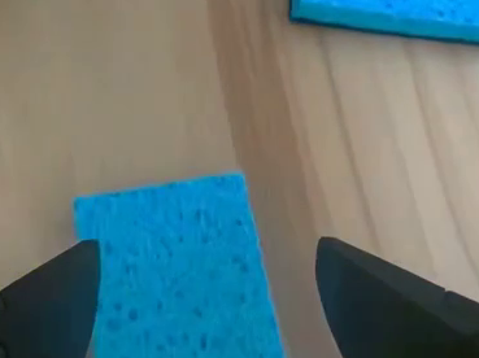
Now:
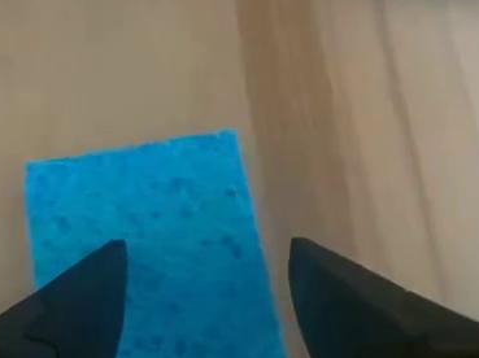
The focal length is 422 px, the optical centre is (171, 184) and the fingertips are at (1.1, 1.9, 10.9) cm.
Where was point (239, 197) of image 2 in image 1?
[246, 226]
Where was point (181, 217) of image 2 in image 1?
[201, 241]
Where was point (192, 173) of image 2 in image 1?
[209, 206]
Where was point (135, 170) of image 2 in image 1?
[164, 204]
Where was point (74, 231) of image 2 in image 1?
[116, 252]
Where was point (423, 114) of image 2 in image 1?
[364, 146]
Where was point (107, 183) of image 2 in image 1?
[142, 214]
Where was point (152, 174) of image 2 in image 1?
[178, 207]
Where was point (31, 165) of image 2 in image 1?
[80, 199]
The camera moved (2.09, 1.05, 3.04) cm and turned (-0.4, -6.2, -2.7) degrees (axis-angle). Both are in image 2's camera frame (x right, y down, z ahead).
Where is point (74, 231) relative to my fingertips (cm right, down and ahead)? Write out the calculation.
Match in image 1: (116, 252)
Lens distortion: small
Without the rotation = (116, 252) rotated by (0.4, 6.2, 2.7) degrees = (159, 247)
Shift in x = 159 - 74 = 85 px
Pixels from centre = 159 - 171 = -12 px
Depth = (focal length · move right - pixels from centre · move ahead) / shift = (422 · 2.09 - (-12) · 3.04) / 85 = (881.98 - (-36.48)) / 85 = 918.46 / 85 = 10.8 cm
Right of the camera = (x - centre x) · depth / focal length = (74 - 171) · 10.8 / 422 = -2.5 cm
Down from the camera = (y - centre y) · depth / focal length = (231 - 184) · 10.8 / 422 = 1.2 cm
Offset = (right, down, depth) - fingertips = (-2.5, 1.2, 10.8) - (1.1, 1.9, 10.9) = (-3.6, -0.7, -0.1) cm
Between the fingers? maybe
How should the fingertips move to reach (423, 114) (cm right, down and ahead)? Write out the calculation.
Match in image 1: (364, 146)
Lens distortion: small
Without the rotation = (364, 146) rotated by (0.4, 6.2, 2.7) degrees = (424, 152)
Shift in y = 152 - 114 = 38 px
Pixels from centre = 152 - 184 = -32 px
Depth = (focal length · move down - pixels from centre · move ahead) / shift = (422 · 1.05 - (-32) · 3.04) / 38 = (443.1 - (-97.28)) / 38 = 540.38 / 38 = 14.2 cm
Right of the camera = (x - centre x) · depth / focal length = (423 - 171) · 14.2 / 422 = 8.5 cm
Down from the camera = (y - centre y) · depth / focal length = (114 - 184) · 14.2 / 422 = -2.4 cm
Offset = (right, down, depth) - fingertips = (8.5, -2.4, 14.2) - (1.1, 1.9, 10.9) = (7.4, -4.3, 3.3) cm
Between the fingers? no
